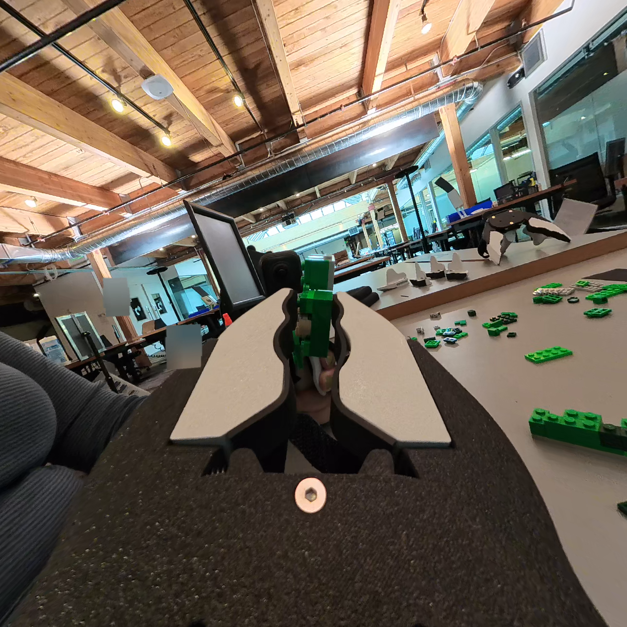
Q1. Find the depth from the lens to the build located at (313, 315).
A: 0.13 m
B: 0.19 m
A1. A: 0.13 m

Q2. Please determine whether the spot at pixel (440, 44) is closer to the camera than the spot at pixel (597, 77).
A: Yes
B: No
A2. B: No

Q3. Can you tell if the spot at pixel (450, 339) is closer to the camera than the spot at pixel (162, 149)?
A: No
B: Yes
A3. B: Yes

